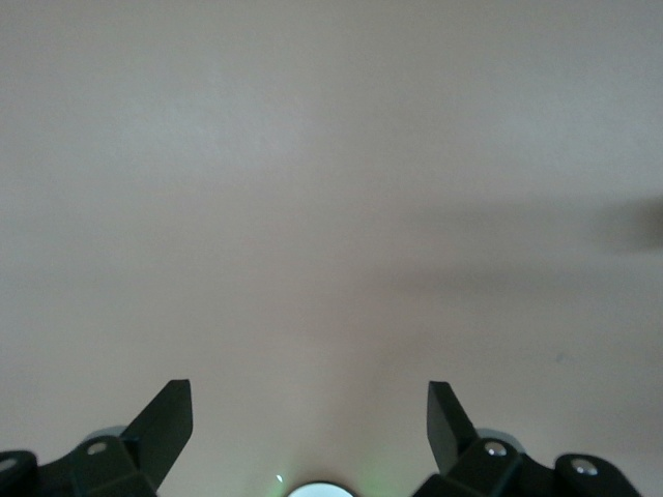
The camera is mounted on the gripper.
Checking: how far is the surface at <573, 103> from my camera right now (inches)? Approximately 22.0 in.
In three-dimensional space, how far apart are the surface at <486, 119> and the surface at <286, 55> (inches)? The distance is about 11.7 in.
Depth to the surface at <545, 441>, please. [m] The camera is 0.676 m from the surface at <545, 441>.
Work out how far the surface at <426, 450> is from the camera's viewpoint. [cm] The surface at <426, 450> sits about 68.7 cm away.
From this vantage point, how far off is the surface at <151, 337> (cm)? That's 65.6 cm.
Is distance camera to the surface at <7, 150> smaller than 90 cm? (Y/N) Y
